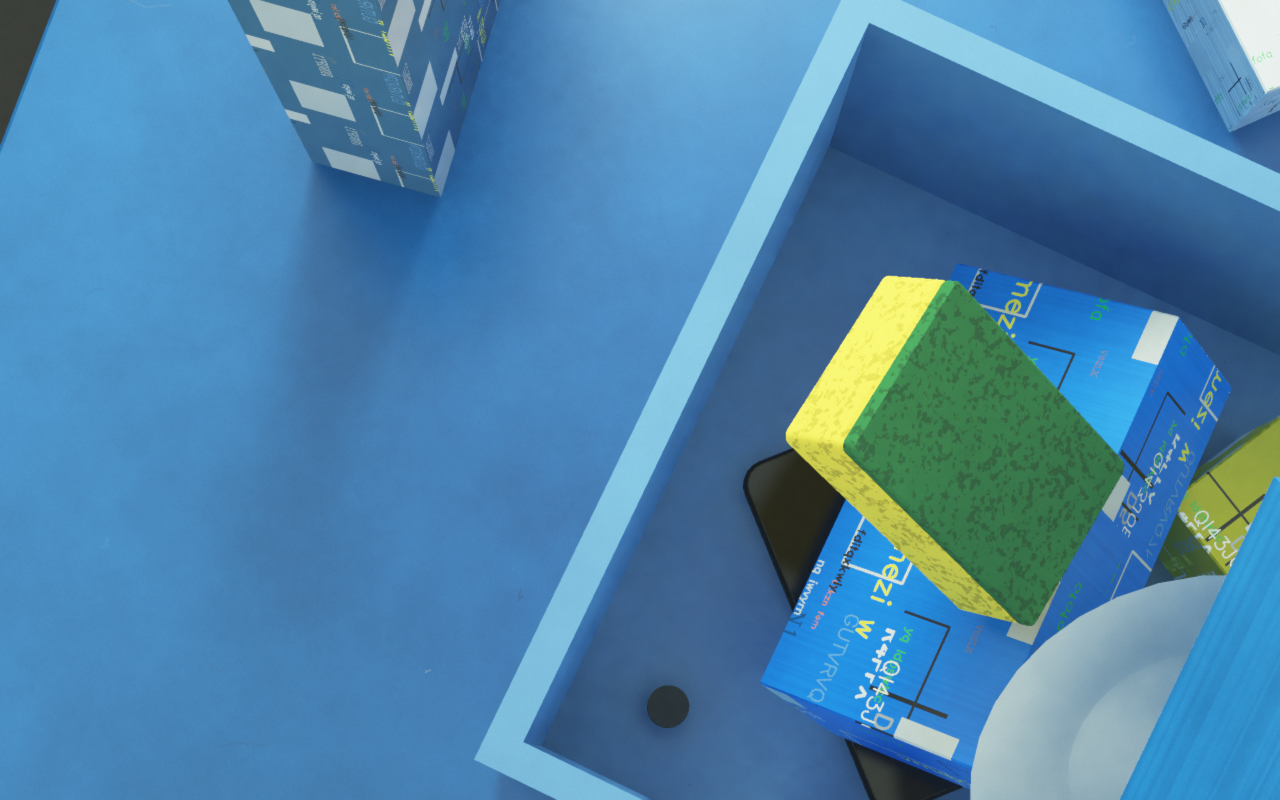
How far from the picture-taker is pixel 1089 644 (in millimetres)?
804

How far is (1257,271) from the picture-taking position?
0.886m

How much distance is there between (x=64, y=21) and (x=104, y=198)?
79 millimetres

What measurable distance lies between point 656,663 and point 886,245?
0.198 metres

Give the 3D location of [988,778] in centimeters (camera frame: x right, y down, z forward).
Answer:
(12.2, 13.2, 82.3)

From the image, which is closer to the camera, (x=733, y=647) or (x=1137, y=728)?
(x=1137, y=728)

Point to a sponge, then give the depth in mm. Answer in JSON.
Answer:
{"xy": [957, 448], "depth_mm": 781}

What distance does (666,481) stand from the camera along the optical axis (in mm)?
949

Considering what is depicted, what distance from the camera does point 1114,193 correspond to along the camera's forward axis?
877 mm

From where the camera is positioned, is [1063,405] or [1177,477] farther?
[1177,477]

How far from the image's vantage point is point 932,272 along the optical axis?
0.981 m

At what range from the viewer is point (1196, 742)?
0.725 metres

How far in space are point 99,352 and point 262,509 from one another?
9.5 centimetres

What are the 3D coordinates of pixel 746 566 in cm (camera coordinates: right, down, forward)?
(4.3, 6.8, 96.1)

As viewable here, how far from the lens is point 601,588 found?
2.708 feet

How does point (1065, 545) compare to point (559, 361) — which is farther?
point (559, 361)

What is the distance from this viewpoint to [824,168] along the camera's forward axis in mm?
987

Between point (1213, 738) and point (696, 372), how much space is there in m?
0.210
